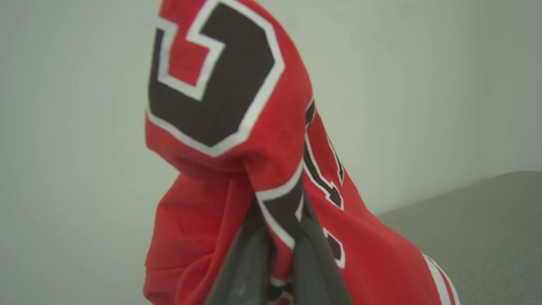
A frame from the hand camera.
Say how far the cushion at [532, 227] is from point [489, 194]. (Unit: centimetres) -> 13.6
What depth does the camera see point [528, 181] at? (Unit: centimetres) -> 55.9
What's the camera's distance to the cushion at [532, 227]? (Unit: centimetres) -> 39.6
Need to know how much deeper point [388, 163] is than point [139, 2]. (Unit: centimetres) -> 17.5
